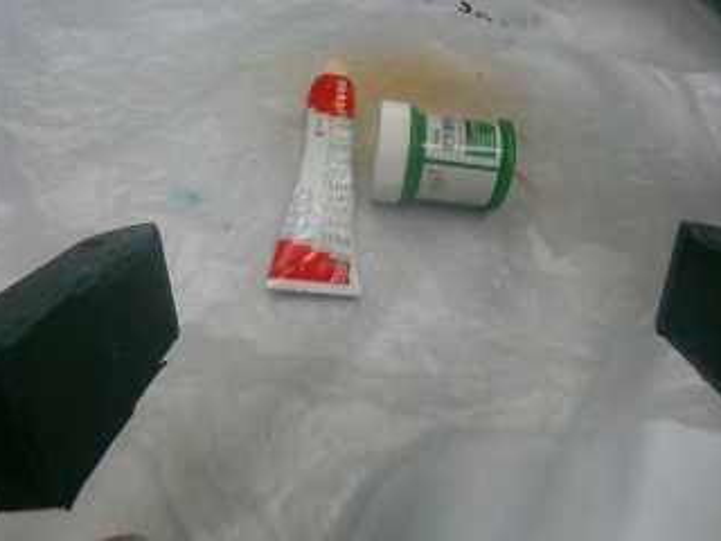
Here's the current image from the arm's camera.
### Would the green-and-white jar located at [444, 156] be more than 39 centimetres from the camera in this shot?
nope

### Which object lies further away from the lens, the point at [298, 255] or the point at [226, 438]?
the point at [298, 255]

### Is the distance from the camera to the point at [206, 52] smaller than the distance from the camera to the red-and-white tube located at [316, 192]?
nope

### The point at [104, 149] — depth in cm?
~20.9 centimetres

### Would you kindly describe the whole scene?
A red-and-white tube and a green-and-white jar lying on its side rest close together on a pale, wrinkled surface with a few coloured stains. Dark gripper fingers are visible at the left and right edges of the view.

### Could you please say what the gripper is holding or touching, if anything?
The gripper does not appear to be holding anything, as its fingers are open and apart.

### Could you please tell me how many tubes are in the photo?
There is one tube in the photo.

